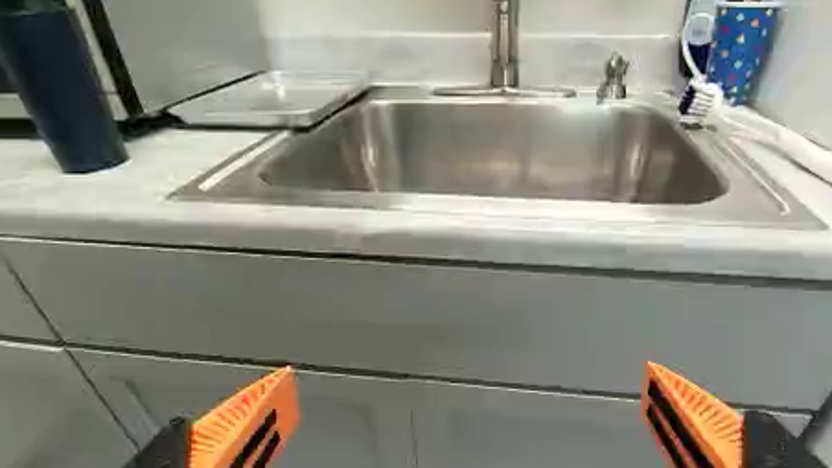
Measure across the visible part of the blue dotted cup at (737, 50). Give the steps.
Real span ≈ 8.2 cm
Endpoints: (710, 46), (766, 55)
Apparent span = √((766 - 710)² + (55 - 46)²) = 57 px
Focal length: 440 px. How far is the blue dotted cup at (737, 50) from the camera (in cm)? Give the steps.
Distance from the camera = focal length × real span / apparent span = 440 × 8.2 / 57 = 63.3 cm
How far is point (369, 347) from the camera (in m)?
0.485
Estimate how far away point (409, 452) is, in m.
0.594
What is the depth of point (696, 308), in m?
0.404
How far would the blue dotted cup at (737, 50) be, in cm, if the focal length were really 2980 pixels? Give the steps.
Distance from the camera = focal length × real span / apparent span = 2980 × 8.2 / 57 = 428.7 cm
